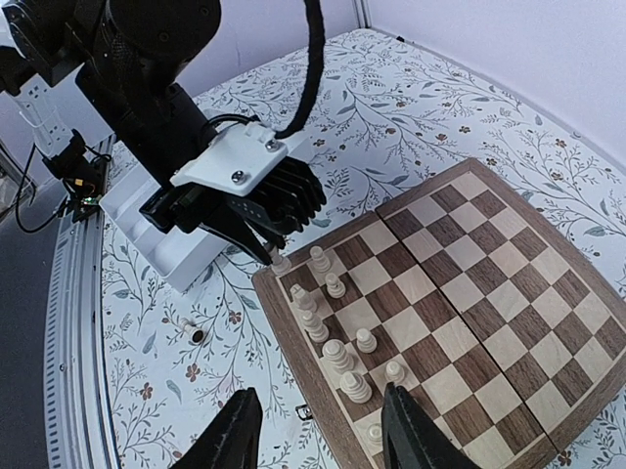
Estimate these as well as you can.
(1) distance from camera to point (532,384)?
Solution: 0.201 meters
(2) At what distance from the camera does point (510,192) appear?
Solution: 0.314 meters
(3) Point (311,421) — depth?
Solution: 0.253 meters
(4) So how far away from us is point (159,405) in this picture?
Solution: 0.287 meters
